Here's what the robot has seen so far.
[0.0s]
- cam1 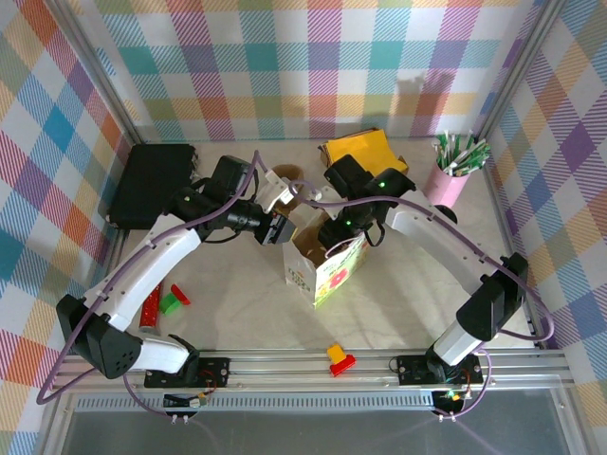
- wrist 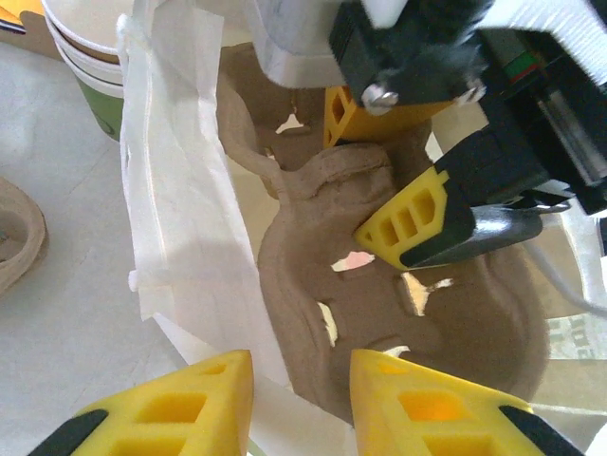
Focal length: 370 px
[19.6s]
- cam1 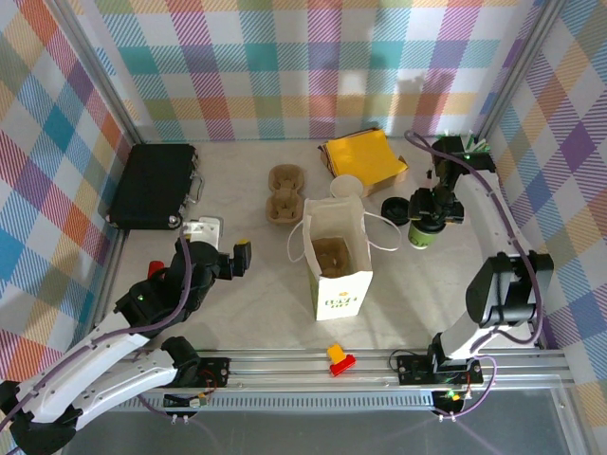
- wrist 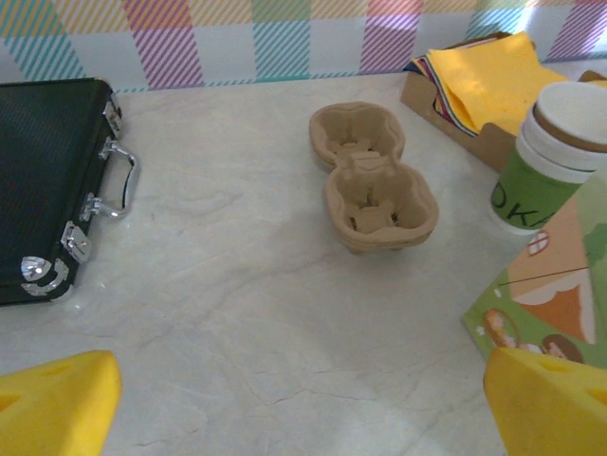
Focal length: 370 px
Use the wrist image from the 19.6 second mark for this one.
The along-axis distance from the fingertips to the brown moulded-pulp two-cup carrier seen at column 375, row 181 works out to 0.32 m.
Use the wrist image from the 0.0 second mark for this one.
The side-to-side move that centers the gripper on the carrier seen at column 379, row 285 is 0.04 m right.
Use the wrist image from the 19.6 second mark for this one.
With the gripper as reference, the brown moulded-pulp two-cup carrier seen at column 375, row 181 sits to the right.
